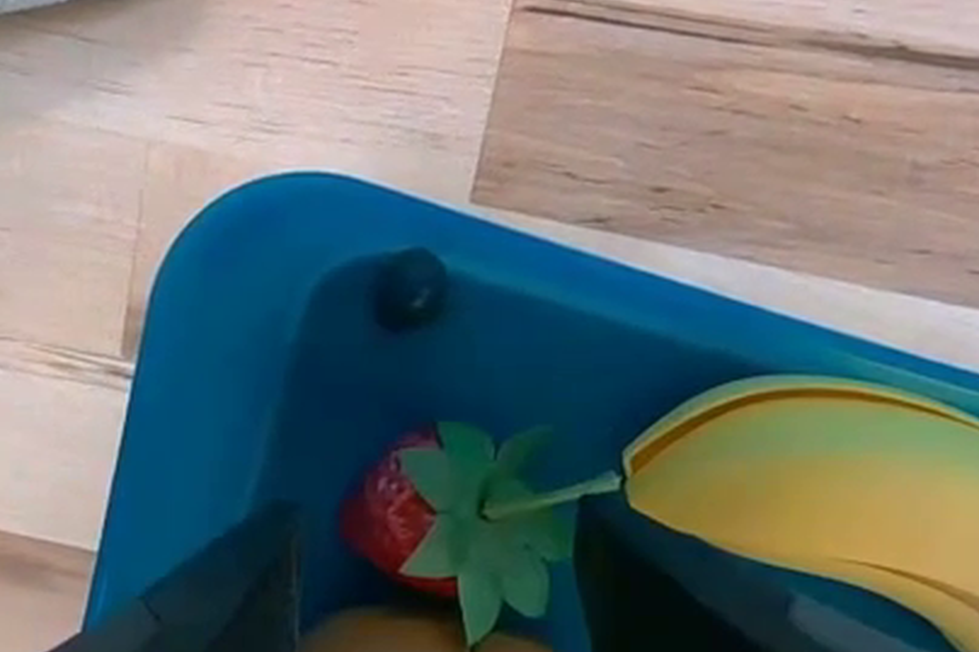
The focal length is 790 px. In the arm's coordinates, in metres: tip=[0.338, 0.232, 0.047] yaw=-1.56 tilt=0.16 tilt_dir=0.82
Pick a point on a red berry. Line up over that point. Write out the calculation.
Red berry: at (403, 512)
Where the gripper would land: (454, 454)
Gap right in the picture ≈ -0.009 m
Gap up in the picture ≈ -0.009 m
Picture right, in the arm's axes = (cos(yaw), sin(yaw)) = (cos(-1.56), sin(-1.56)) = (0.011, -1.000)
Picture up, in the arm's axes = (-sin(yaw), cos(yaw)) = (1.000, 0.011)
Move = gap right * picture right + gap up * picture up = -0.009 * (0.011, -1.000) + (-0.009) * (1.000, 0.011) = (-0.009, 0.009) m
Target = tip + move = (0.338, 0.232) + (-0.009, 0.009) = (0.329, 0.241) m
Length of the move = sqrt((-0.009)^2 + 0.009^2) = 0.013 m
Lined up already (within 0.02 m)? 0.013 < 0.02, so yes
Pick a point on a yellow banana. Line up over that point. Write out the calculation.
Yellow banana: at (844, 512)
Where the gripper would land: (454, 454)
Gap right in the picture ≈ 0.062 m
Gap up in the picture ≈ -0.005 m
Picture right, in the arm's axes = (cos(yaw), sin(yaw)) = (cos(-1.56), sin(-1.56)) = (0.011, -1.000)
Picture up, in the arm's axes = (-sin(yaw), cos(yaw)) = (1.000, 0.011)
Move = gap right * picture right + gap up * picture up = 0.062 * (0.011, -1.000) + (-0.005) * (1.000, 0.011) = (-0.004, -0.062) m
Target = tip + move = (0.338, 0.232) + (-0.004, -0.062) = (0.334, 0.170) m
Length of the move = sqrt((-0.004)^2 + (-0.062)^2) = 0.062 m
Lined up already (within 0.02 m)? 0.062 >= 0.02, so no
